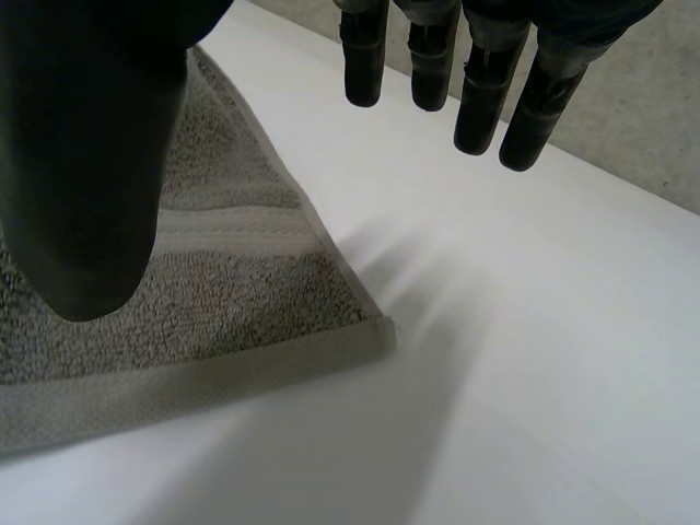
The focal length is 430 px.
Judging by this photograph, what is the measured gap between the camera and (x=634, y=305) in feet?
0.991

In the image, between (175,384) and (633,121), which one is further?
(633,121)

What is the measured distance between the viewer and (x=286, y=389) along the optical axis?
165 millimetres

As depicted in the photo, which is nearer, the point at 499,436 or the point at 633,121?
the point at 499,436

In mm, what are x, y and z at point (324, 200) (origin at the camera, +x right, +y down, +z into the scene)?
(-14, -38, 283)

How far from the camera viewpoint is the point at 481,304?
246mm

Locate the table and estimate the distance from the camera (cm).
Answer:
(525, 329), 24.1 cm

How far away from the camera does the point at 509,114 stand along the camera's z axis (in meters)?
0.633

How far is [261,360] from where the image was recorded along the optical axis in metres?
0.171

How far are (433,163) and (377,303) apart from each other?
0.215 m

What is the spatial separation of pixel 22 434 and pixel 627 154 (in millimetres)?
685

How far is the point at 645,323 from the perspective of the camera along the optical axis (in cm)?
28.9

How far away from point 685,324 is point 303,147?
309 millimetres

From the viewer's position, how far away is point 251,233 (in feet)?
0.715

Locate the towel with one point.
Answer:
[218,263]

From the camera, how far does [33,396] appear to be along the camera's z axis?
137 millimetres

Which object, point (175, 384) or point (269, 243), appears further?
point (269, 243)

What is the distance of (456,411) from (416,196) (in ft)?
0.604

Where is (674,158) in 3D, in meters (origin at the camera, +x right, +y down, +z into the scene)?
(0.425, -0.131, 0.553)
